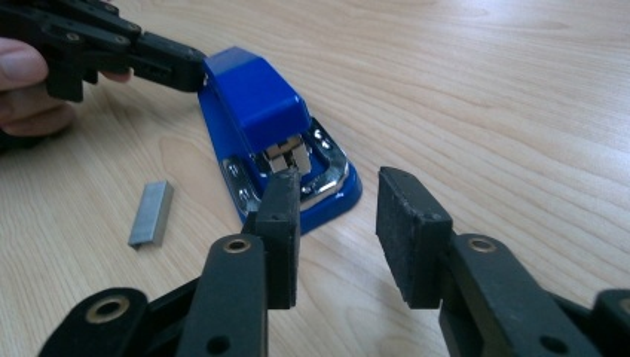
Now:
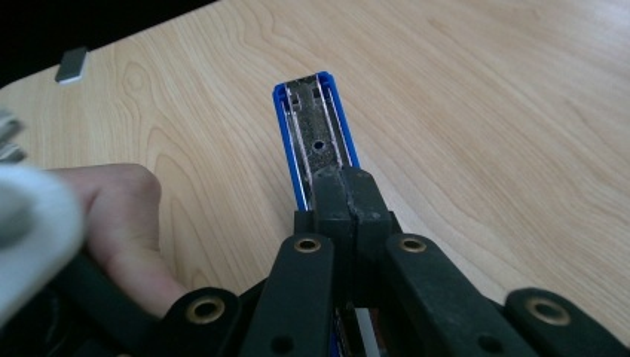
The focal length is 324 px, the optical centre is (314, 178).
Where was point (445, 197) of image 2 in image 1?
[277, 36]
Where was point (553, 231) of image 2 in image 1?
[334, 31]
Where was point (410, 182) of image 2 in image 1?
[257, 37]
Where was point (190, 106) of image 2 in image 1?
hidden
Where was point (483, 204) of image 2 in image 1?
[298, 33]
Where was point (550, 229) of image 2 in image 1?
[332, 31]
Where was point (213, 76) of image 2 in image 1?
hidden
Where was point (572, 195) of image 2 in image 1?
[344, 17]
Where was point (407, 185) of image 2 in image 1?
[255, 38]
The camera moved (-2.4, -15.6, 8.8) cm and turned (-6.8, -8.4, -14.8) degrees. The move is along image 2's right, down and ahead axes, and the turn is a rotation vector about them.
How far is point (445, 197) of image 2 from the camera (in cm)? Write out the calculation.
Same point in image 1: (277, 36)
Lens distortion: small
Without the rotation = (277, 36) rotated by (6.8, 8.4, 14.8) degrees = (368, -12)
Parallax in y = -12 − 197 = -209 px
Pixels from centre = -12 − 178 = -190 px
Depth = (focal length × move down − pixels from centre × move ahead) ÷ parallax = (324 × (-15.6) − (-190) × 8.8) ÷ (-209) = (-5054.4 − (-1672)) ÷ (-209) = -3382.4 ÷ (-209) = 16.2 cm
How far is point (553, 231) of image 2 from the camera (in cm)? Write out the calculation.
Same point in image 1: (334, 31)
Lens distortion: small
Without the rotation = (334, 31) rotated by (6.8, 8.4, 14.8) degrees = (431, -6)
Parallax in y = -6 − 231 = -237 px
Pixels from centre = -6 − 178 = -184 px
Depth = (focal length × move down − pixels from centre × move ahead) ÷ parallax = (324 × (-15.6) − (-184) × 8.8) ÷ (-237) = (-5054.4 − (-1619.2)) ÷ (-237) = -3435.2 ÷ (-237) = 14.5 cm
